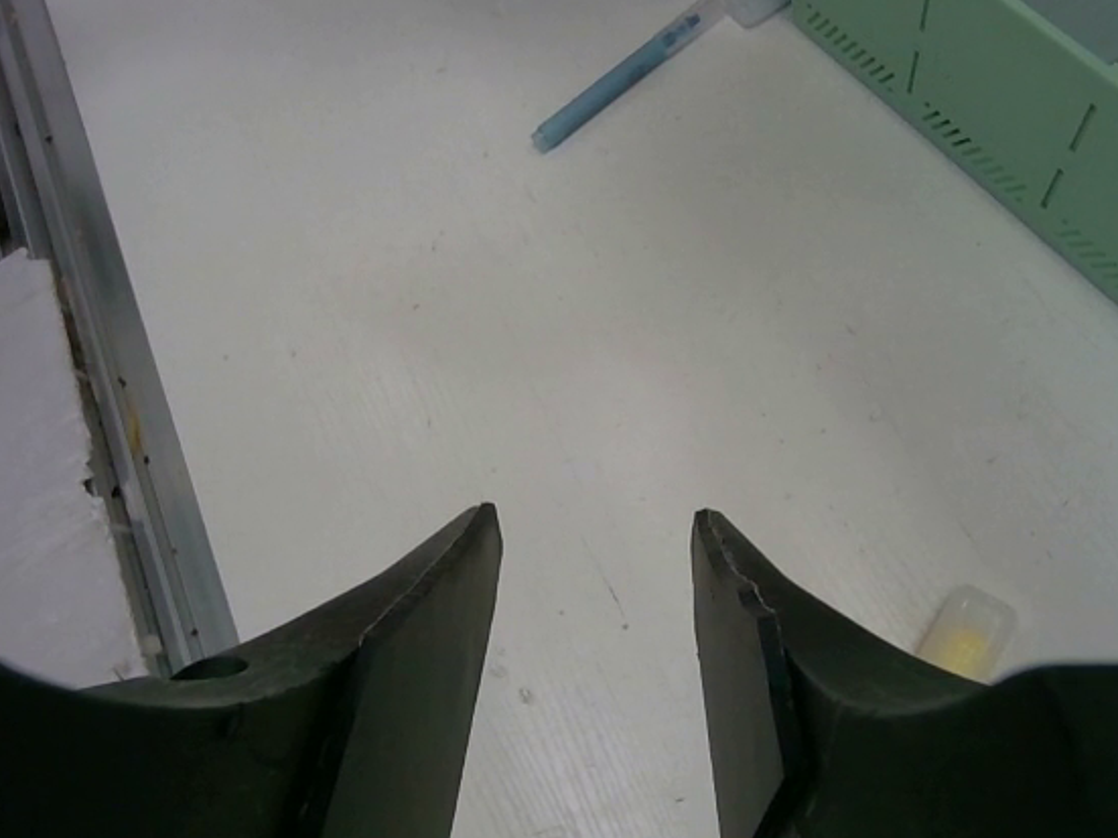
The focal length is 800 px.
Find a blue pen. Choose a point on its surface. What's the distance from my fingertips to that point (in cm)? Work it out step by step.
Where the fingertips would meet: at (593, 530), depth ≈ 14.9 cm
Blue pen: at (705, 13), depth ≈ 40.7 cm
Ahead = object depth − fingertip depth = 40.7 − 14.9 = 25.8 cm
Right of the fingertips ≈ 4.6 cm
Down from the fingertips ≈ -23.8 cm
Distance = √(ahead² + right² + down²) = √(25.8² + 4.6² + (-23.8)²) = 35.4 cm
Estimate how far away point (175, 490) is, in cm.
38.8
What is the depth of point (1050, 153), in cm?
29.9
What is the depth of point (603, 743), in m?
0.304
